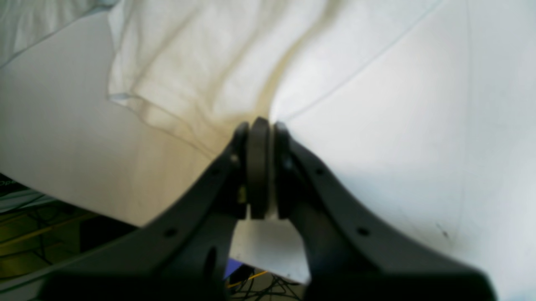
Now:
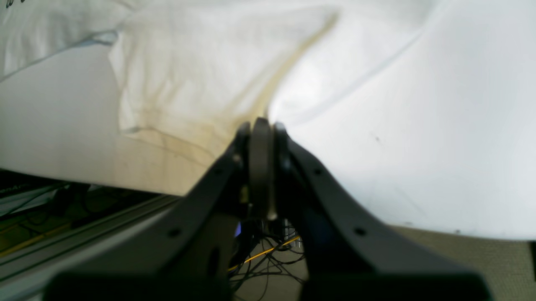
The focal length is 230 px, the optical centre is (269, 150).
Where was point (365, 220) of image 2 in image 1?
on the gripper
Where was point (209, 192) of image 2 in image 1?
on the gripper
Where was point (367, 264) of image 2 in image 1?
on the gripper
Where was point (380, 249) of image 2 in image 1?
on the gripper
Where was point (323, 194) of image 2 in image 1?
on the gripper
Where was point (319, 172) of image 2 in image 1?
on the gripper
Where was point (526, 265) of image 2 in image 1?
out of view
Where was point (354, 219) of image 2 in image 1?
on the gripper
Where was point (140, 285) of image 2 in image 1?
on the gripper
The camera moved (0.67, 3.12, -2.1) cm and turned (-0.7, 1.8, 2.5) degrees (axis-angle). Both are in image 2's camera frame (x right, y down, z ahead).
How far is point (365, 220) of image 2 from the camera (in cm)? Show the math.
Match in image 1: it moves with the camera, so can't triangulate
Estimated depth ≈ 6.1 cm
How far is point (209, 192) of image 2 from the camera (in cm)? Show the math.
Match in image 1: it moves with the camera, so can't triangulate
Estimated depth ≈ 7.4 cm
